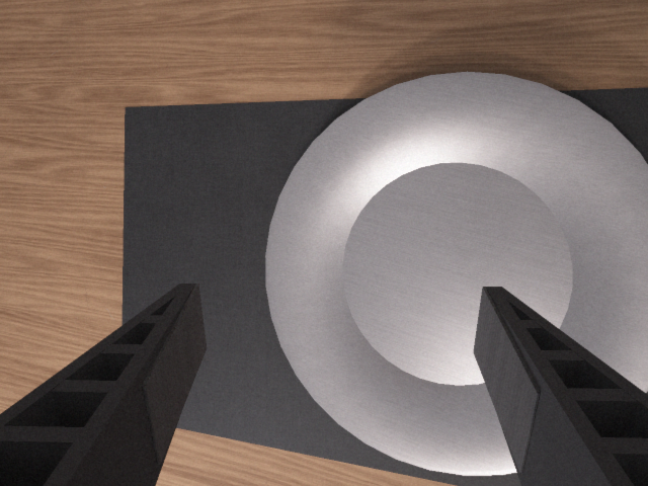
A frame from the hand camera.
Aligning with point (162,32). Lateral correction? Vertical correction (cm)?
Move 13.4 cm left and 4.7 cm up to align with point (162,32).
left/right distance from the fingertips to point (172,60)
Give it in cm.
It comes to 12.6 cm left.
sideways offset the plate near (446,231) vs gripper
Give it in cm.
Roughly 6.6 cm right.
wrist cam: point (172,60) above or below the jaws' center line, how far
Give it in cm.
2.9 cm up.
Is point (411,165) within a radius of 40 cm around the gripper fingertips?
yes
